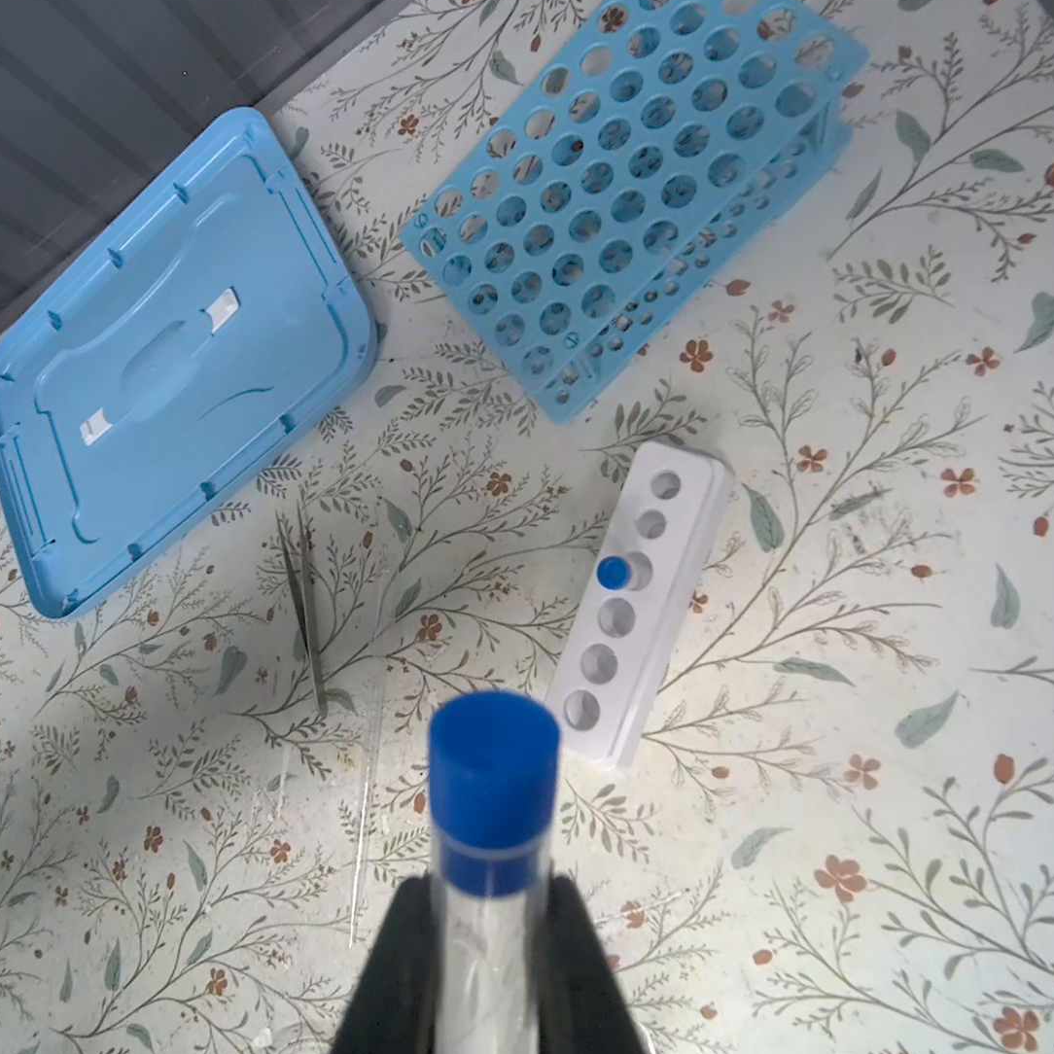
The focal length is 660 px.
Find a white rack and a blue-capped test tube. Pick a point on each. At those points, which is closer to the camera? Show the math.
White rack: pixel (685, 536), depth ≈ 29.7 cm
Blue-capped test tube: pixel (490, 809), depth ≈ 6.9 cm
Comparison: 6.9 < 29.7
Closer: blue-capped test tube
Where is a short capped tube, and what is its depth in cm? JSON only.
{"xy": [614, 574], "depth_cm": 26.7}
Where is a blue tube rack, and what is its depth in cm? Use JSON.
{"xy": [620, 204], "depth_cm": 32.5}
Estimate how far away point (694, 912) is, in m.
0.319
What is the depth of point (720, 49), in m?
0.320
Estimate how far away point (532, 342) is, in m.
0.327
